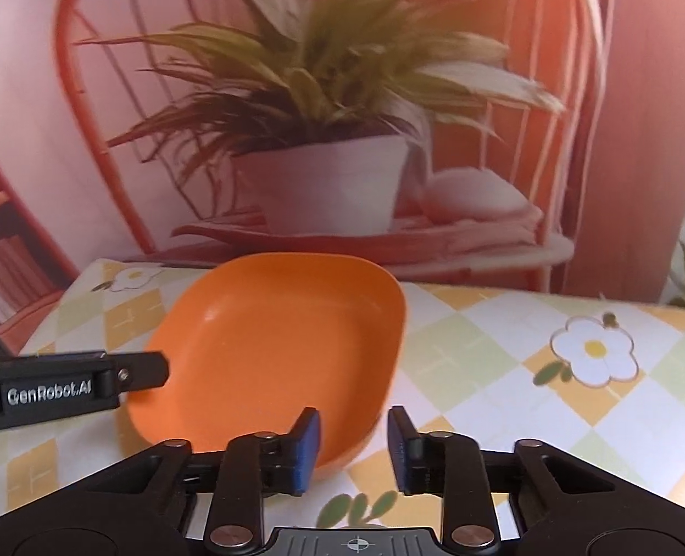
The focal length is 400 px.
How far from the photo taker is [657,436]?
0.508 ft

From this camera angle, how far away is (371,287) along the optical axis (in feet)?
0.72

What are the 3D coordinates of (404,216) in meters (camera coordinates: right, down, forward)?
(0.052, -0.052, 0.342)

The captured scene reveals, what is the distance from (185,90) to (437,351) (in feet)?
0.85

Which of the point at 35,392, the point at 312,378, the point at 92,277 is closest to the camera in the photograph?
the point at 35,392

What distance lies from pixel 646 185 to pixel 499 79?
0.16 metres

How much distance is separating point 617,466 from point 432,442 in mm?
136

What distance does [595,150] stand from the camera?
0.895 feet

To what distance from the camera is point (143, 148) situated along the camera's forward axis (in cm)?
31.4

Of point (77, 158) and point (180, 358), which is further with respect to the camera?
point (77, 158)

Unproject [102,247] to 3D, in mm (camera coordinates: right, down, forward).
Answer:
(-269, -40, 406)

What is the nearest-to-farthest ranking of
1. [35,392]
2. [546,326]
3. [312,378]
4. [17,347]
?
[35,392] → [312,378] → [546,326] → [17,347]

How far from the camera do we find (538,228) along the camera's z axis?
0.33 meters

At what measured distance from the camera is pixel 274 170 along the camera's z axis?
0.33 metres

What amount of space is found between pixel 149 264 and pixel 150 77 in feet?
0.63

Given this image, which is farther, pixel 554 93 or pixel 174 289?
pixel 174 289

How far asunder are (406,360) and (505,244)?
177 millimetres

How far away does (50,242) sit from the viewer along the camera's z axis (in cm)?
39.5

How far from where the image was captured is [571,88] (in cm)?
24.2

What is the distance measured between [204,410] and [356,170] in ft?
0.71

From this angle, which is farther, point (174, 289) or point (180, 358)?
point (174, 289)

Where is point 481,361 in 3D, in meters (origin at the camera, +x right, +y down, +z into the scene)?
(0.078, 0.046, 0.217)

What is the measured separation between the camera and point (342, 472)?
181mm
